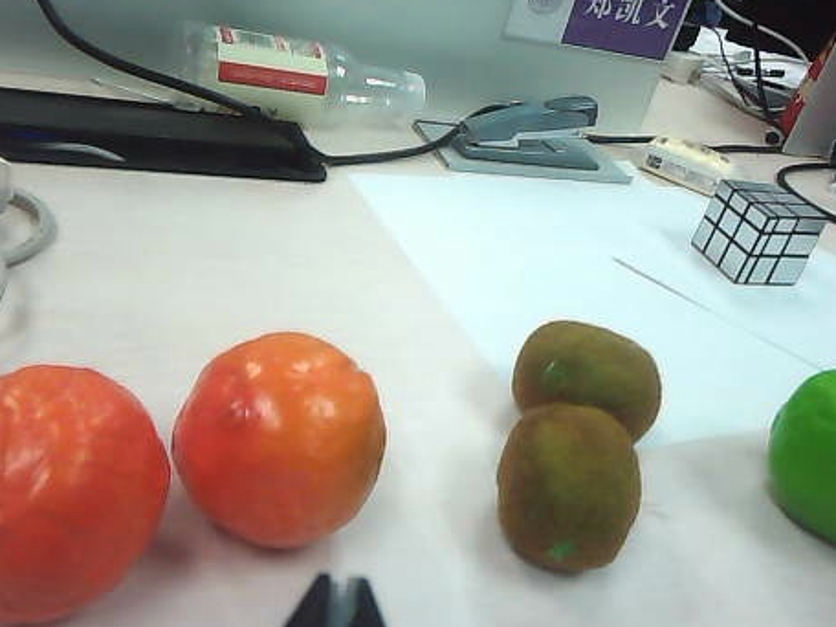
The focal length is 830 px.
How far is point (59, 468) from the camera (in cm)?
23.8
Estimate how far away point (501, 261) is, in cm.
55.6
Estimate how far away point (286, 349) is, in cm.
30.0
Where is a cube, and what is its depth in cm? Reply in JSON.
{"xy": [759, 231], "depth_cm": 59.8}
